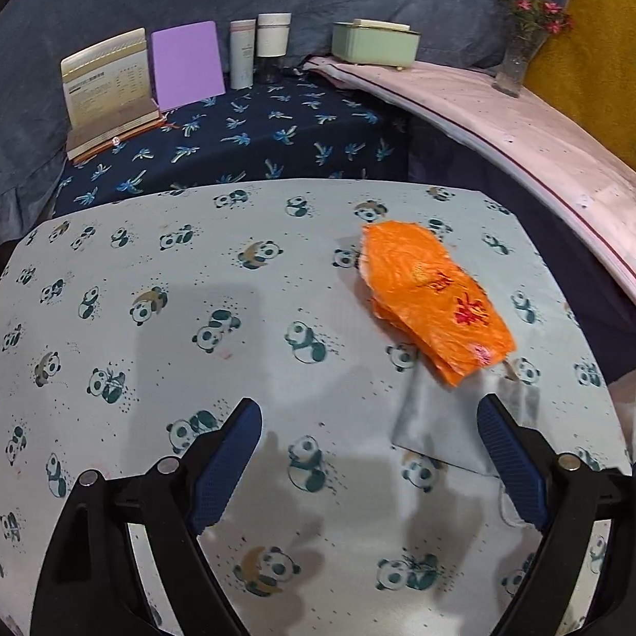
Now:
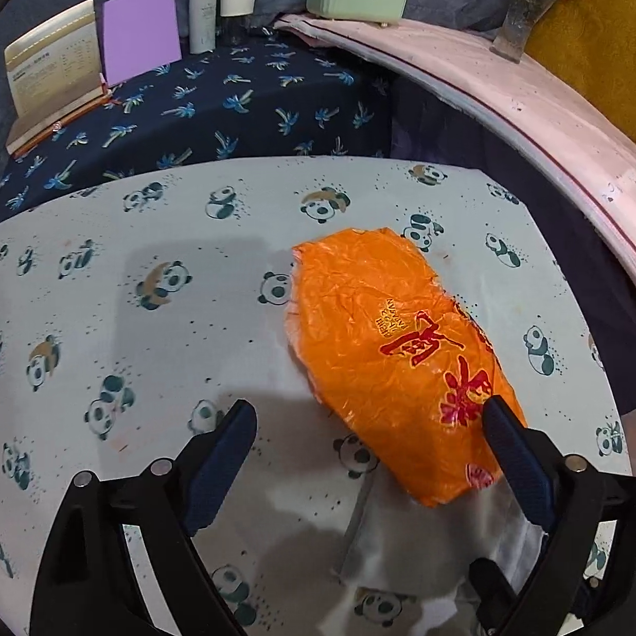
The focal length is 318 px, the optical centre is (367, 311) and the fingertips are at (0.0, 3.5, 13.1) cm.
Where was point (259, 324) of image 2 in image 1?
[334, 278]
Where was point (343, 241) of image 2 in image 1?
[390, 226]
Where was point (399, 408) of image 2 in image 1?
[430, 313]
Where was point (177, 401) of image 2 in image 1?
[276, 323]
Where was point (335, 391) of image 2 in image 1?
[392, 302]
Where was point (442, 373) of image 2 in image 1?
[454, 297]
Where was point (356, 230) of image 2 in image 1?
[396, 221]
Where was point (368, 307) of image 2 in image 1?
[407, 263]
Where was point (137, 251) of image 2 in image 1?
[234, 234]
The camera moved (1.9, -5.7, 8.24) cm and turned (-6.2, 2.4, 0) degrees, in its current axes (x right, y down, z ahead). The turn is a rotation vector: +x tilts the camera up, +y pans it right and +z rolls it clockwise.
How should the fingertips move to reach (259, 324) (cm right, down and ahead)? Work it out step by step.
In image 1: (334, 278)
Lens distortion: small
With the camera's turn undone = (334, 278) rotated by (6.2, -2.4, 0) degrees = (320, 242)
Disparity in y = 242 - 324 = -82 px
Pixels from centre = 242 - 311 = -69 px
Depth = (focal length * move down - pixels from centre * move ahead) / disparity = (318 * (-5.7) - (-69) * 8.24) / (-82) = (-1812.6 - (-568.56)) / (-82) = -1244.04 / (-82) = 15.2 cm
Right of the camera ~ -5.4 cm
Down from the camera ~ 0.6 cm
From the fingertips = (right, down, depth) - fingertips = (-5.4, 0.6, 15.2) - (0.0, 3.5, 13.1) = (-5.4, -2.9, 2.1) cm
Would closing now pinch that exact spot? no
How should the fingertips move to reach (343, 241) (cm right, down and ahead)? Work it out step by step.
In image 1: (390, 226)
Lens distortion: small
With the camera's turn undone = (390, 226) rotated by (6.2, -2.4, 0) degrees = (377, 188)
Disparity in y = 188 - 241 = -53 px
Pixels from centre = 188 - 311 = -123 px
Depth = (focal length * move down - pixels from centre * move ahead) / disparity = (318 * (-5.7) - (-123) * 8.24) / (-53) = (-1812.6 - (-1013.52)) / (-53) = -799.08 / (-53) = 15.1 cm
Right of the camera = (x - centre x) * depth / focal length = (343 - 367) * 15.1 / 318 = -1.1 cm
Down from the camera = (y - centre y) * depth / focal length = (241 - 311) * 15.1 / 318 = -3.3 cm
From the fingertips = (right, down, depth) - fingertips = (-1.1, -3.3, 15.1) - (0.0, 3.5, 13.1) = (-1.1, -6.8, 2.0) cm
Would closing now pinch that exact spot? no
